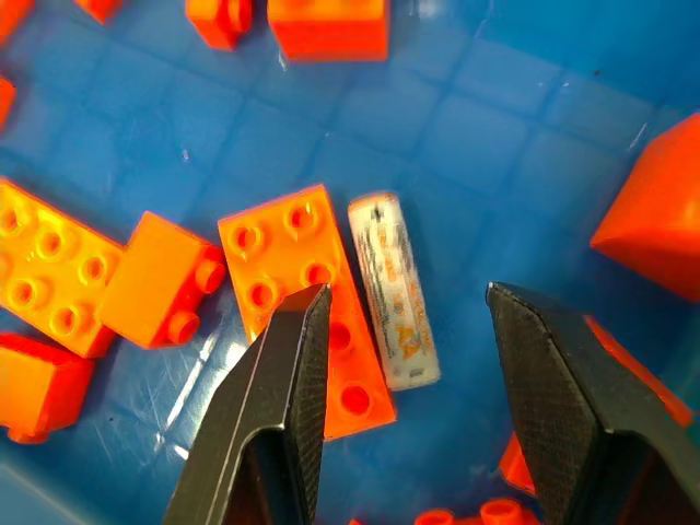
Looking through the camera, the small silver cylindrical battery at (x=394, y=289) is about 11.2 cm away.
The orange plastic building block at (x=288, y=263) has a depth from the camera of 11.6 cm.
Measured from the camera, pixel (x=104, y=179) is 14.1 cm away.
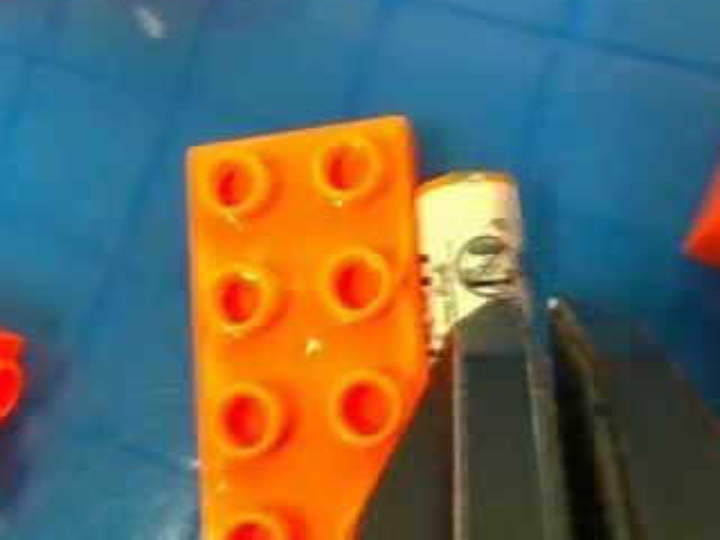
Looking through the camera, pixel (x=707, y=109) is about 12.5 cm away.
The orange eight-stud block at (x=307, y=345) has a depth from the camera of 12.0 cm.
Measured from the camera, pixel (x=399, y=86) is 13.8 cm away.
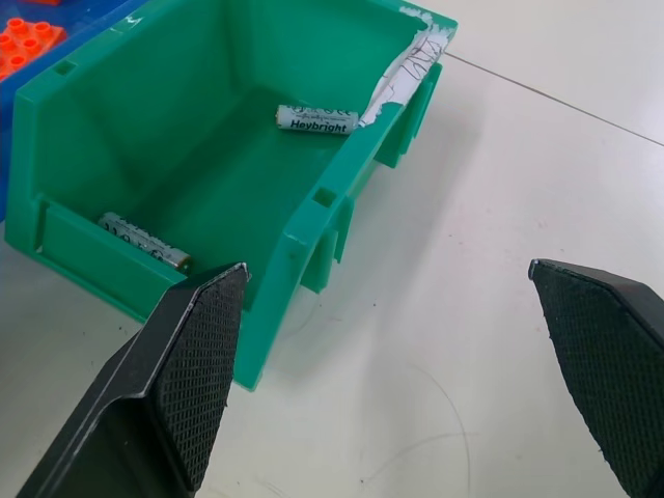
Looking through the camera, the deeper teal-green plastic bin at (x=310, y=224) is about 13.9 cm away.
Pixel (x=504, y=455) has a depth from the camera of 17.8 cm.
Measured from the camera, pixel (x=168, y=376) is 6.1 cm away.
